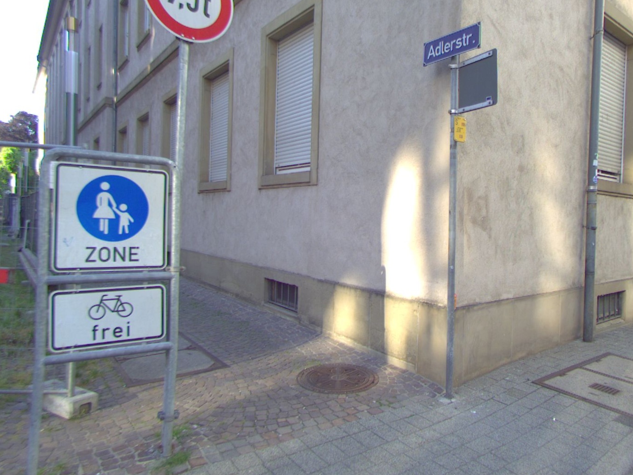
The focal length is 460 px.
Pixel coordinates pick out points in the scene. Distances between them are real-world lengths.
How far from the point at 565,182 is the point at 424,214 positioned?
2.04 meters

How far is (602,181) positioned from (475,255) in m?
2.74

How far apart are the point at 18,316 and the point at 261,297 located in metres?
3.27

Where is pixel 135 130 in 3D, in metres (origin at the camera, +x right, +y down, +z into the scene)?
(-5.32, -3.06, 14.07)

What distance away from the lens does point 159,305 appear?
7654 mm

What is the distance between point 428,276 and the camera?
4232 mm

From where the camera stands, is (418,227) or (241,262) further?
(241,262)

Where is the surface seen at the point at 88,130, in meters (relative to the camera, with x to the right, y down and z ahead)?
(-9.46, -4.31, 19.95)

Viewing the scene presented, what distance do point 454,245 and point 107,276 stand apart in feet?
30.7

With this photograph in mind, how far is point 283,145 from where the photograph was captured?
22.8 ft

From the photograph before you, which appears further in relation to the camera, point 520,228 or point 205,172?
point 205,172

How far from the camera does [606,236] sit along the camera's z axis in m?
5.75

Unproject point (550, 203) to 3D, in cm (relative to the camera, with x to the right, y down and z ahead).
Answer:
(261, -36, 488)

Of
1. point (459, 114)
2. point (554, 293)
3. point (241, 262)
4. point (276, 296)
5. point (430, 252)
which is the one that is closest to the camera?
point (459, 114)

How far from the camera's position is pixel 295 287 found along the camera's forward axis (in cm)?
644

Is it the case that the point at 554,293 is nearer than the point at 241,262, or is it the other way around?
the point at 554,293

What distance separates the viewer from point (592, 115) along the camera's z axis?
17.5ft

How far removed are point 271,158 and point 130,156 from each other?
9285 mm

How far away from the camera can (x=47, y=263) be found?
105 inches

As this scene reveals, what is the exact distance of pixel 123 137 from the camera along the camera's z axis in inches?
646

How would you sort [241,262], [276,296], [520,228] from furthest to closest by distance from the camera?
[241,262], [276,296], [520,228]

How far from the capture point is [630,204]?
615 centimetres

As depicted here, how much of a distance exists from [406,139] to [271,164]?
308 cm
